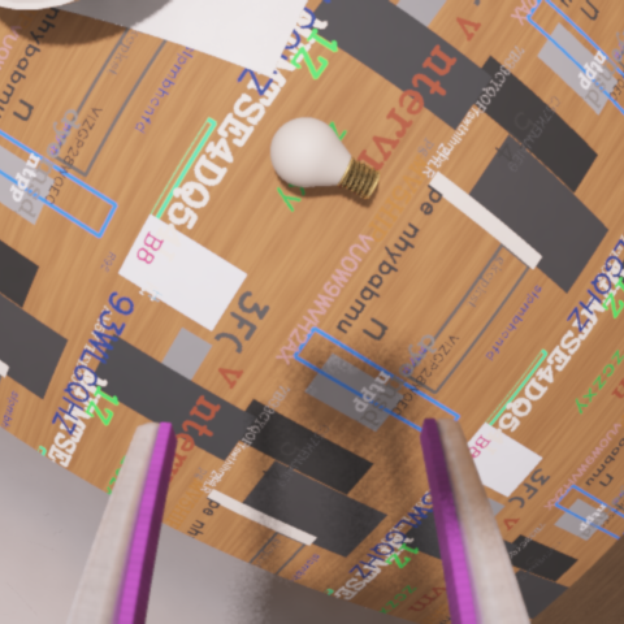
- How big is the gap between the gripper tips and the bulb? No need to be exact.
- 6 inches
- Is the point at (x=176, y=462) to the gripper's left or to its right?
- Left
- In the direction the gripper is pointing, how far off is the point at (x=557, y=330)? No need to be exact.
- 6 inches
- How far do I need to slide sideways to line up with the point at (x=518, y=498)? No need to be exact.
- Right by 6 inches
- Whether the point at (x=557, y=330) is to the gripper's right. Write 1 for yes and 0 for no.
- 1
